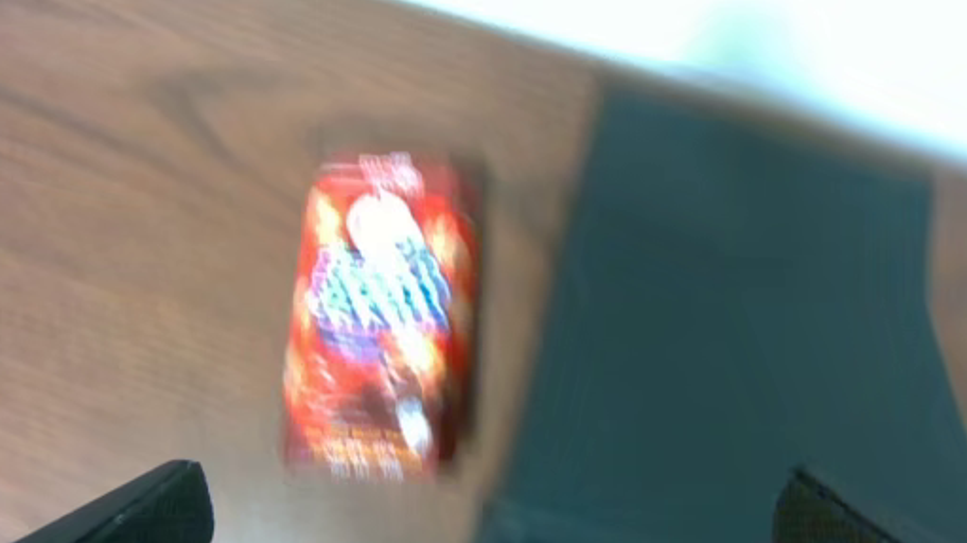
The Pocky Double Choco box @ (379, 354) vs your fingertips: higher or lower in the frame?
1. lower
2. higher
2
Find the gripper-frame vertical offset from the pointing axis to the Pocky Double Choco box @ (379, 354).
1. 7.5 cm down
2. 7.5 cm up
1
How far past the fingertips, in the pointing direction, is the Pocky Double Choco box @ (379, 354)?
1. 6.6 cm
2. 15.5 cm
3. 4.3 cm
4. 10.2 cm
2
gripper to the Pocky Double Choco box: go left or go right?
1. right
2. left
2
